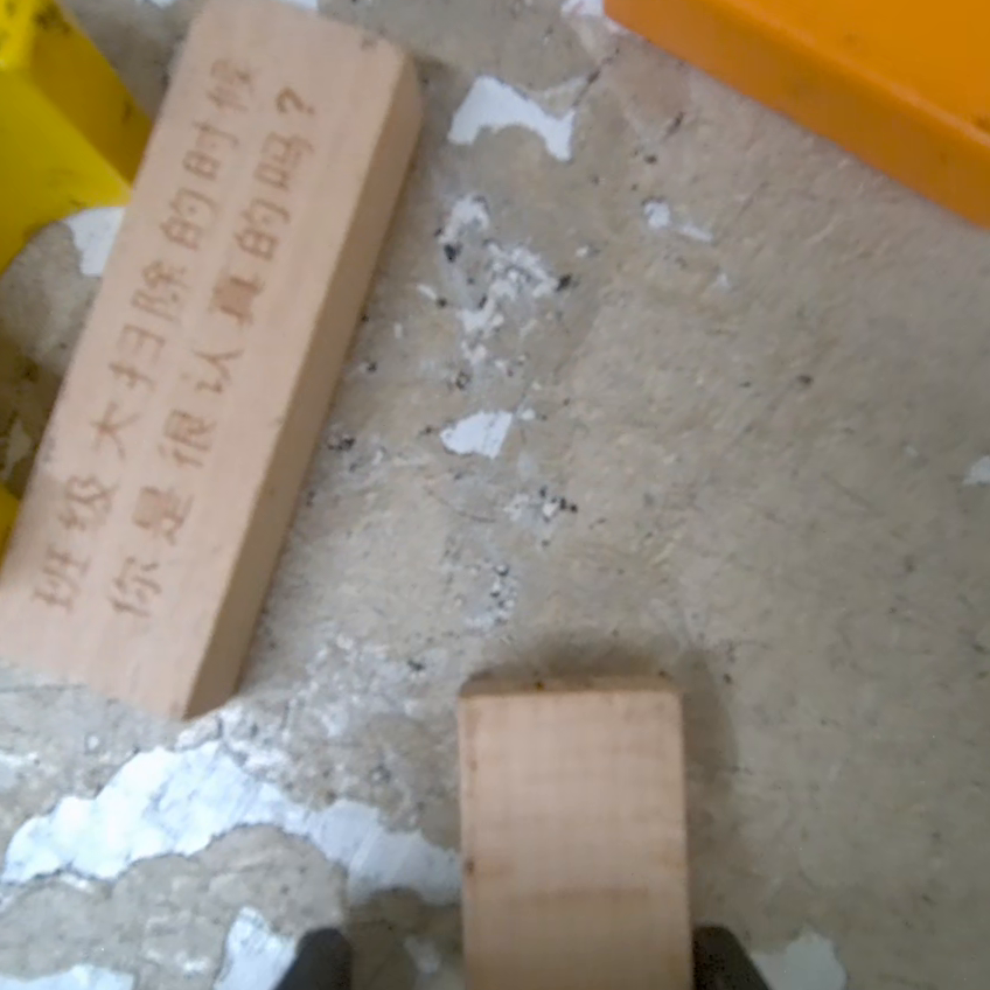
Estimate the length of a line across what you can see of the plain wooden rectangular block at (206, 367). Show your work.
True size ≈ 7.4 cm
Opposite edges: (97, 688), (325, 19)
Size in the image = sqrt((325 - 97)^2 + (688 - 19)^2) = 707 px
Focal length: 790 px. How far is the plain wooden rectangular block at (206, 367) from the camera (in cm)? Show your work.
Distance from the camera = focal length * true size / size in the image = 790 * 7.4 / 707 = 8.3 cm
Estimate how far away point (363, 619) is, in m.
0.100
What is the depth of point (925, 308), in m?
0.104
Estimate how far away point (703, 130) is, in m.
0.105
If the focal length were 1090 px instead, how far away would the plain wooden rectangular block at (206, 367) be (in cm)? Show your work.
Distance from the camera = focal length * true size / size in the image = 1090 * 7.4 / 707 = 11.4 cm
